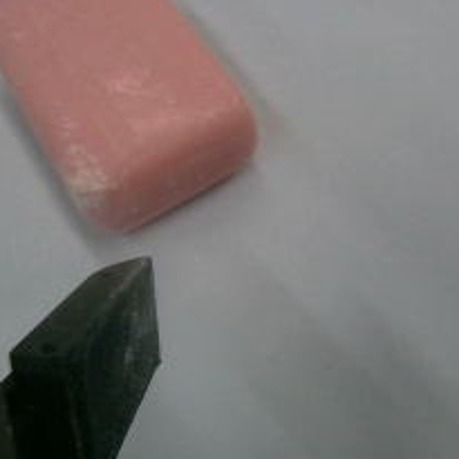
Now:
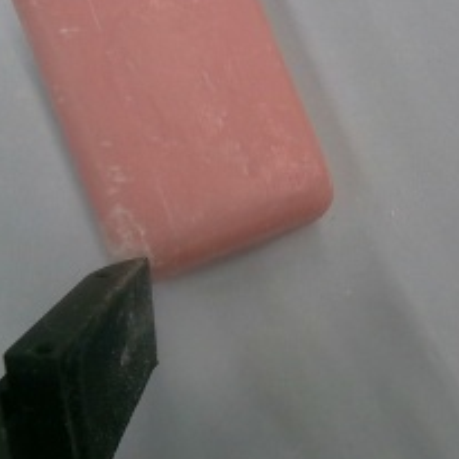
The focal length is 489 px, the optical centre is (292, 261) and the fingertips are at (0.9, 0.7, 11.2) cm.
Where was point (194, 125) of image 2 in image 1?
[125, 79]
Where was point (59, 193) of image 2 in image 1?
[31, 184]
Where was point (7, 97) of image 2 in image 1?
out of view
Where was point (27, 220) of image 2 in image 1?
[7, 211]
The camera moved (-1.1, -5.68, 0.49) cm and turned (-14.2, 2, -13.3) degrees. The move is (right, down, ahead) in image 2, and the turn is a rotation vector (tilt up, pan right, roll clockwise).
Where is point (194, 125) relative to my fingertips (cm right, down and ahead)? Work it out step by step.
Same point in image 1: (125, 79)
Lens distortion: small
With the camera's turn undone = (125, 79) rotated by (14.2, -2, 13.3) degrees = (149, -123)
Shift in y = -123 - 125 = -248 px
Pixels from centre = -123 - 261 = -384 px
Depth = (focal length * move down - pixels from centre * move ahead) / shift = (489 * (-5.68) - (-384) * 0.49) / (-248) = (-2777.52 - (-188.16)) / (-248) = -2589.36 / (-248) = 10.4 cm
Right of the camera = (x - centre x) * depth / focal length = (194 - 292) * 10.4 / 489 = -2.1 cm
Down from the camera = (y - centre y) * depth / focal length = (125 - 261) * 10.4 / 489 = -2.9 cm
From the fingertips = (right, down, depth) - fingertips = (-2.1, -2.9, 10.4) - (0.9, 0.7, 11.2) = (-3.0, -3.6, -0.8) cm
Between the fingers? no
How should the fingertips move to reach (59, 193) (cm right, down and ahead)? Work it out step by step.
Same point in image 1: (31, 184)
Lens distortion: small
With the camera's turn undone = (31, 184) rotated by (14.2, -2, 13.3) degrees = (26, -19)
Shift in y = -19 - 193 = -212 px
Pixels from centre = -19 - 261 = -280 px
Depth = (focal length * move down - pixels from centre * move ahead) / shift = (489 * (-5.68) - (-280) * 0.49) / (-212) = (-2777.52 - (-137.2)) / (-212) = -2640.32 / (-212) = 12.5 cm
Right of the camera = (x - centre x) * depth / focal length = (59 - 292) * 12.5 / 489 = -6.0 cm
Down from the camera = (y - centre y) * depth / focal length = (193 - 261) * 12.5 / 489 = -1.7 cm
From the fingertips = (right, down, depth) - fingertips = (-6.0, -1.7, 12.5) - (0.9, 0.7, 11.2) = (-6.9, -2.4, 1.3) cm
Between the fingers? no
